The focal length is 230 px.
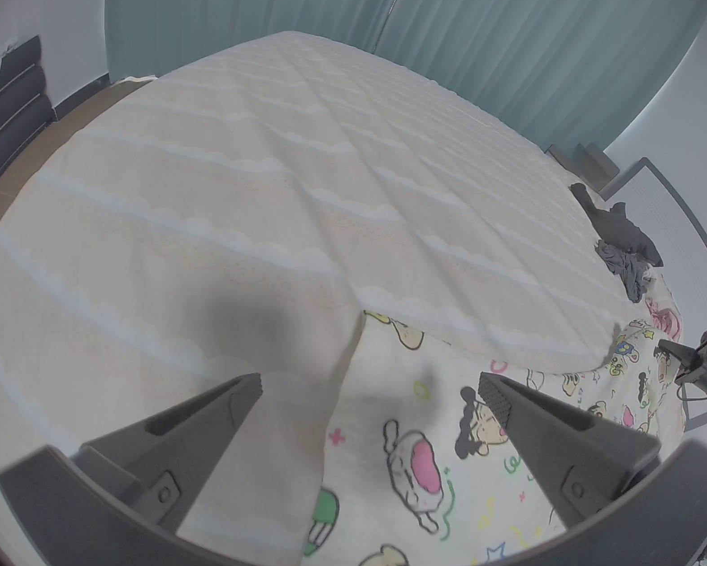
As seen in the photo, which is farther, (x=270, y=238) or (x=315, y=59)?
(x=315, y=59)

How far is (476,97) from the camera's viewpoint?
0.908 metres

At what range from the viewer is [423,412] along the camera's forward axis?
12.8 cm

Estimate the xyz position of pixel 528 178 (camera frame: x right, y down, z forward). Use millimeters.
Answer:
(432, -252, 447)

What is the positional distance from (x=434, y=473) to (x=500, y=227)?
0.286 m

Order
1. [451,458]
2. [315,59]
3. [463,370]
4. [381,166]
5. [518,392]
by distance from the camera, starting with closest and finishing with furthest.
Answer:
[518,392], [451,458], [463,370], [381,166], [315,59]

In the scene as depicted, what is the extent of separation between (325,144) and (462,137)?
357 mm

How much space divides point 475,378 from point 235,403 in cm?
14.9

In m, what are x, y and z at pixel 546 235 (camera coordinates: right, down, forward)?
(0.333, -0.076, 0.319)

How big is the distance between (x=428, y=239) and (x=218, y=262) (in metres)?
0.173

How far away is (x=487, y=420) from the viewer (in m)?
0.139

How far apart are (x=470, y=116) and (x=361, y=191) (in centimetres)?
65.5

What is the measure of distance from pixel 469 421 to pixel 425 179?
254 millimetres

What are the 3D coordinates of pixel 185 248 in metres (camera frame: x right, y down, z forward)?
(-0.111, -0.021, 0.134)

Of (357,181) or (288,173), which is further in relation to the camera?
(357,181)

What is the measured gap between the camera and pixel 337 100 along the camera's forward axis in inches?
11.76

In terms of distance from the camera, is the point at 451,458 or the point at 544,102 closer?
the point at 451,458

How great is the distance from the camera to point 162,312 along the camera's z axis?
11.4cm

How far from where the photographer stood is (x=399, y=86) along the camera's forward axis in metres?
0.469

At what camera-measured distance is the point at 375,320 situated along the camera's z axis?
150 mm

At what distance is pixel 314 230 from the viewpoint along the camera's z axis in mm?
166

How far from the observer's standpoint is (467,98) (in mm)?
922

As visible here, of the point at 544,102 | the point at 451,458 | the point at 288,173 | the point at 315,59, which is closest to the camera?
the point at 451,458
